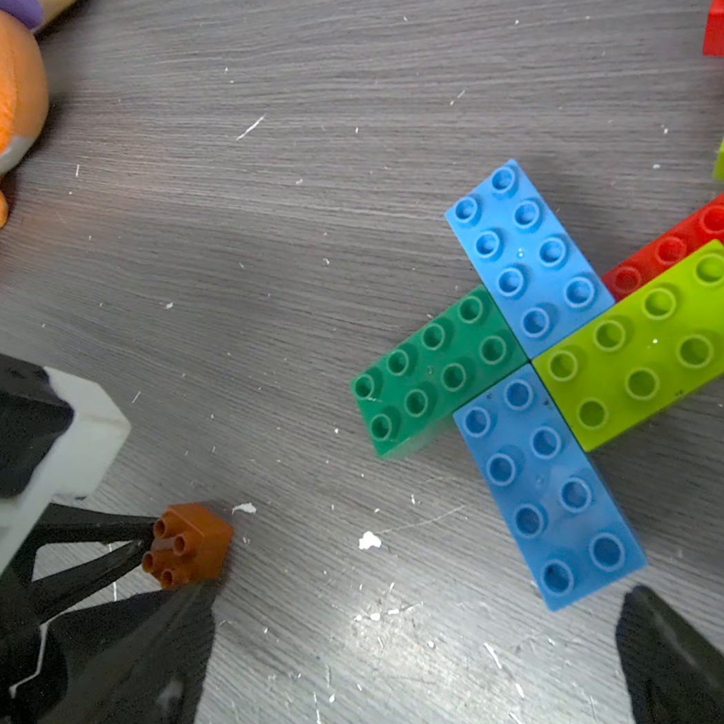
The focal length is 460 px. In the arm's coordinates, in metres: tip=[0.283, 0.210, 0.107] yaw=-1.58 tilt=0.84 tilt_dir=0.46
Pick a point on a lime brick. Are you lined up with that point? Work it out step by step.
Lime brick: pixel (702, 317)
Spot straight below the gripper: (537, 548)
Error right in the picture ≈ 0.061 m
Error up in the picture ≈ 0.066 m
Picture right, in the arm's axes = (cos(yaw), sin(yaw)) = (cos(-1.58), sin(-1.58)) = (-0.009, -1.000)
Picture up, in the arm's axes = (-sin(yaw), cos(yaw)) = (1.000, -0.009)
Move = error right × picture right + error up × picture up = 0.061 × (-0.009, -1.000) + 0.066 × (1.000, -0.009) = (0.065, -0.062) m
New position = tip + move = (0.283, 0.210) + (0.065, -0.062) = (0.348, 0.148) m
Length of the move = √(0.065² + (-0.062)²) = 0.090 m
Lined up (within 0.02 m)? 0.090 ≥ 0.02, so no
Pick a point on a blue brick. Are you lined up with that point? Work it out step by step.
Blue brick: pixel (573, 536)
Spot straight below the gripper: (537, 548)
Error right in the picture ≈ 0.021 m
Error up in the picture ≈ 0.008 m
Picture right, in the arm's axes = (cos(yaw), sin(yaw)) = (cos(-1.58), sin(-1.58)) = (-0.009, -1.000)
Picture up, in the arm's axes = (-sin(yaw), cos(yaw)) = (1.000, -0.009)
Move = error right × picture right + error up × picture up = 0.021 × (-0.009, -1.000) + 0.008 × (1.000, -0.009) = (0.008, -0.021) m
New position = tip + move = (0.283, 0.210) + (0.008, -0.021) = (0.291, 0.189) m
Length of the move = √(0.008² + (-0.021)²) = 0.022 m
Lined up (within 0.02 m)? 0.022 ≥ 0.02, so no
